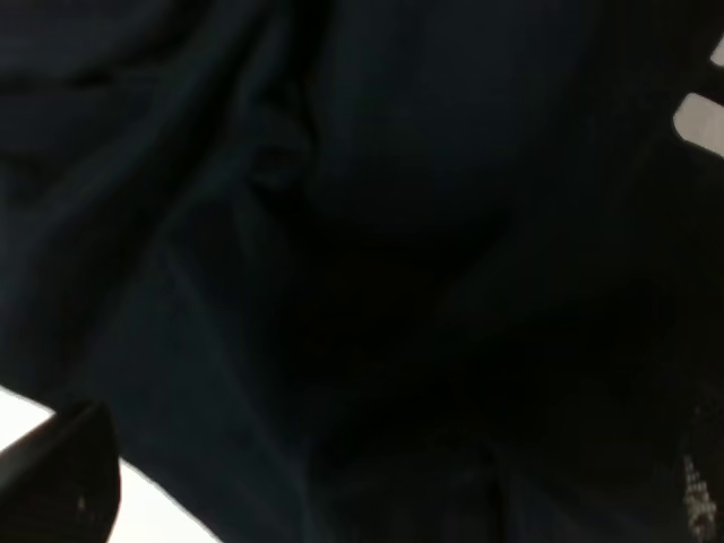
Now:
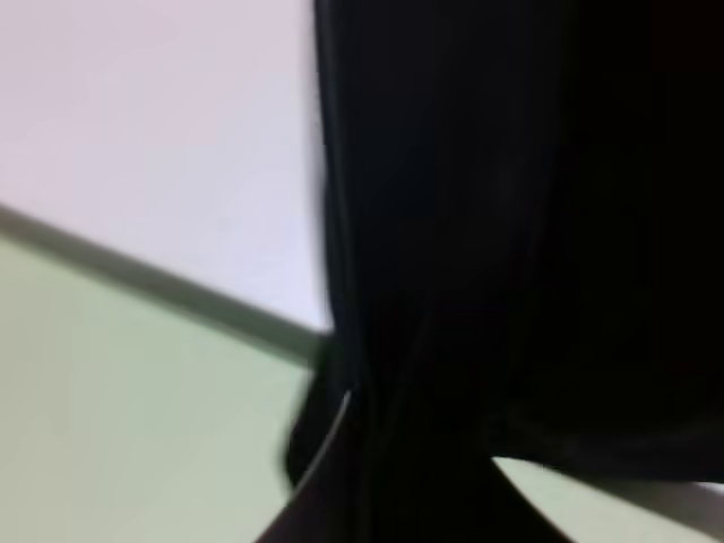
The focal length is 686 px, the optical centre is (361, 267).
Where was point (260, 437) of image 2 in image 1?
out of view
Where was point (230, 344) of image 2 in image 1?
out of view
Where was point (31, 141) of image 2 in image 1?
out of view
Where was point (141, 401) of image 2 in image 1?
out of view
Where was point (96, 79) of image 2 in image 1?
out of view
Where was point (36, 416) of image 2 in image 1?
out of view
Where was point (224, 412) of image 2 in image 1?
out of view
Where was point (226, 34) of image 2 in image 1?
out of view
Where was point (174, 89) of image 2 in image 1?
out of view
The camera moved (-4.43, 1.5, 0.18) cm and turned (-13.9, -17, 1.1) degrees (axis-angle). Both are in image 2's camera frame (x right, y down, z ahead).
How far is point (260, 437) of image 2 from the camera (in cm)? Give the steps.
Match in image 1: out of view, so can't triangulate
Depth ~ 27.4 cm
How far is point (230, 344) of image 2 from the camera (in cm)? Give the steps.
Match in image 1: out of view, so can't triangulate
Depth ~ 26.9 cm
